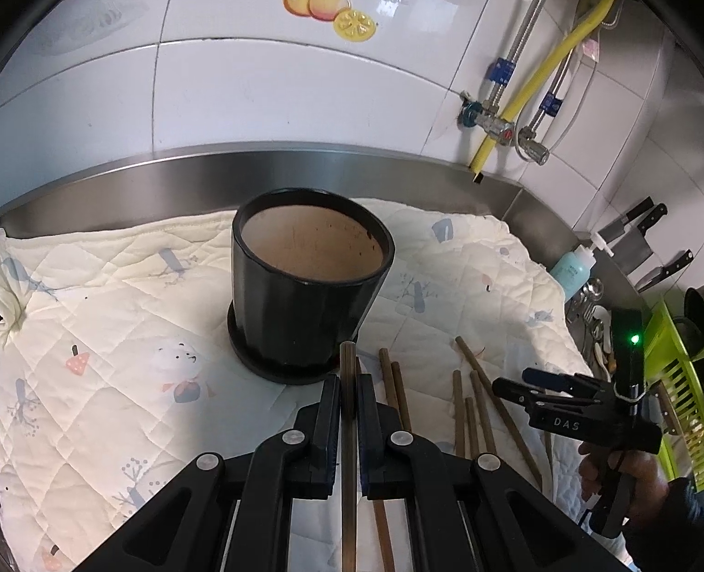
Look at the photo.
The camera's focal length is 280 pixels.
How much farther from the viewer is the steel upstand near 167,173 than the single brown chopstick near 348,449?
8.3 cm
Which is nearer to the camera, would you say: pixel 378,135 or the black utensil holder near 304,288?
The black utensil holder near 304,288
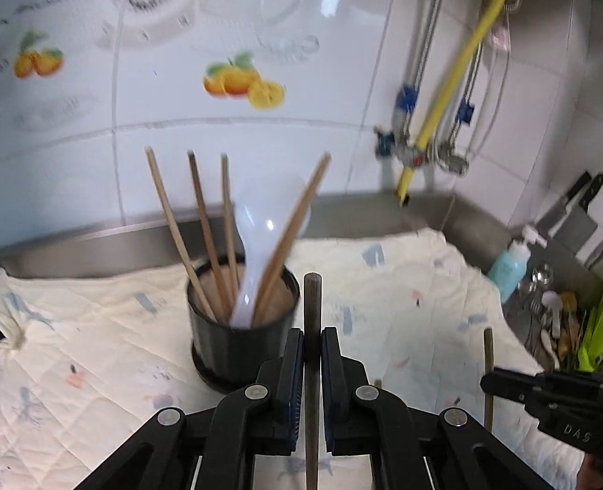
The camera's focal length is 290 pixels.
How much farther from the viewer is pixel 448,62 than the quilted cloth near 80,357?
13.5 cm
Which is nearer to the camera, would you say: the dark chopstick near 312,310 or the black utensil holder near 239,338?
The dark chopstick
